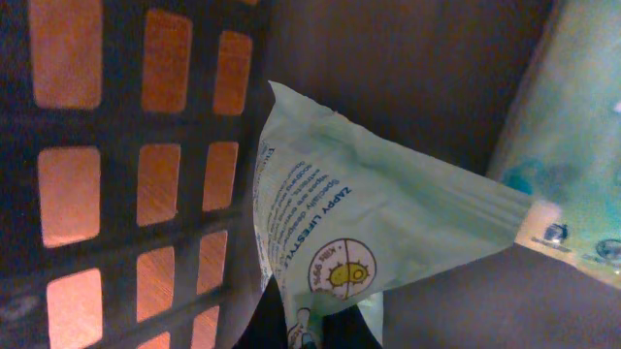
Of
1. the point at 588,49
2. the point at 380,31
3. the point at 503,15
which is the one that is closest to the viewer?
the point at 588,49

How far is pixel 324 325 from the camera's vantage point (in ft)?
0.214

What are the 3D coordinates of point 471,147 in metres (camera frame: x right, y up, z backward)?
(0.044, 0.008, -0.087)

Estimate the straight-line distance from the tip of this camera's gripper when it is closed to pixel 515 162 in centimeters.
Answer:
6.4

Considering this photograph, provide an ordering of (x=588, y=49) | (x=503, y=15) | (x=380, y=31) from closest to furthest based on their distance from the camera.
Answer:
(x=588, y=49)
(x=503, y=15)
(x=380, y=31)

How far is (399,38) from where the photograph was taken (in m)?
0.096

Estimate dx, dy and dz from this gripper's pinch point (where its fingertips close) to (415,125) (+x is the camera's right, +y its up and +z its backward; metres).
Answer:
(0.033, 0.049, 0.000)

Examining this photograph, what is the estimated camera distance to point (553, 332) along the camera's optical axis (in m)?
0.084

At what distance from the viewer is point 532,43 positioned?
0.076 metres

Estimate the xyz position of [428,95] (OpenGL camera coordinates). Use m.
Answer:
(0.034, 0.024, -0.093)

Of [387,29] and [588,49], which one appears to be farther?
[387,29]

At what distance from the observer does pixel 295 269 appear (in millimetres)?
79

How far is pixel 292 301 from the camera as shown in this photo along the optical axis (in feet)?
0.244

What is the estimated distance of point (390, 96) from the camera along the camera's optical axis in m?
0.100

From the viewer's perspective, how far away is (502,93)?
8.1 cm

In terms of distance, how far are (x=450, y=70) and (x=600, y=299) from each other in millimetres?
69

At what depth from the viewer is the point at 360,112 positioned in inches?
4.16

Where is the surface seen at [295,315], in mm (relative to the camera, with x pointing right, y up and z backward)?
(-3, -30, -68)

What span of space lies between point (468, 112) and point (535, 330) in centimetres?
6.3

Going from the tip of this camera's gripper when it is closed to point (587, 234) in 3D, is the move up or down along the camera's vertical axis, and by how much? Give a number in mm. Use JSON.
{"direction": "up", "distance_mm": 23}

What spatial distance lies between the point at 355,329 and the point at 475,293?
0.052 metres

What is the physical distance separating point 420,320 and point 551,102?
0.272 feet

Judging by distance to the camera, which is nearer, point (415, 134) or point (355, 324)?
point (355, 324)

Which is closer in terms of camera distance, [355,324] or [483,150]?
[355,324]

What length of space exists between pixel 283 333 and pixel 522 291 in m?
0.069
